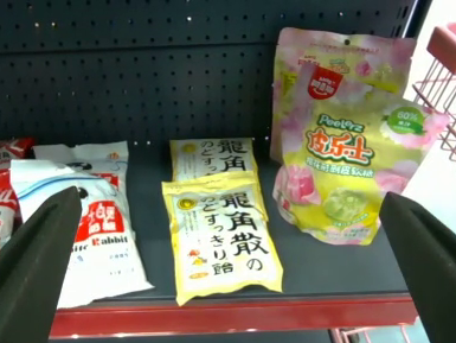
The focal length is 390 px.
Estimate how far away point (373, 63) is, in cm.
47.0
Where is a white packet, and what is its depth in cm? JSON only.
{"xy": [106, 271], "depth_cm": 41.9}
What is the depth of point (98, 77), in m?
0.53
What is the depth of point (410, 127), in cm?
38.3
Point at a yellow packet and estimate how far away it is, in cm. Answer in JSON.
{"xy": [224, 249], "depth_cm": 45.4}
